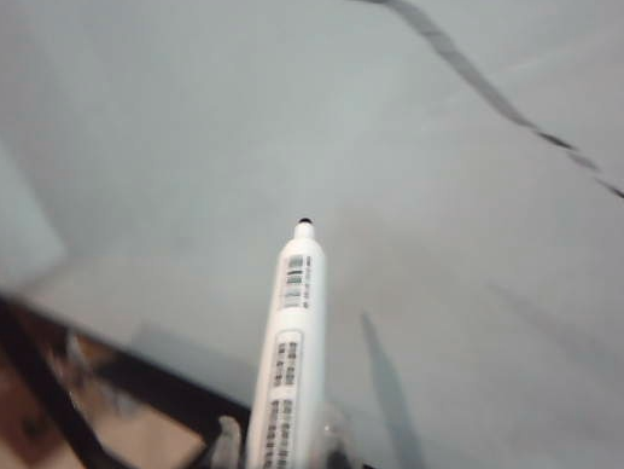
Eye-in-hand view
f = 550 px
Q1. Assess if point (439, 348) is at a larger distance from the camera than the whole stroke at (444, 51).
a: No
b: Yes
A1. b

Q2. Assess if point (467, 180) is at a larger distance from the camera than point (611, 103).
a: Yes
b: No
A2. a

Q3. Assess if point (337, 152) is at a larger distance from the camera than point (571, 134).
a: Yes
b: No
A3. a

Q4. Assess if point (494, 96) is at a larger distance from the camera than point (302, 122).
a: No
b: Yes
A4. a

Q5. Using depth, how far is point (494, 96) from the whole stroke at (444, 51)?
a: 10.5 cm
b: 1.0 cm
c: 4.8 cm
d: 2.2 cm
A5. d

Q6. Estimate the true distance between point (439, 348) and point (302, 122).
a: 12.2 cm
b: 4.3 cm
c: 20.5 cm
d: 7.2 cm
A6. a

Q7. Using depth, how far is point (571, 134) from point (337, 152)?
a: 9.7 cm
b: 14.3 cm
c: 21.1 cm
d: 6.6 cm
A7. a

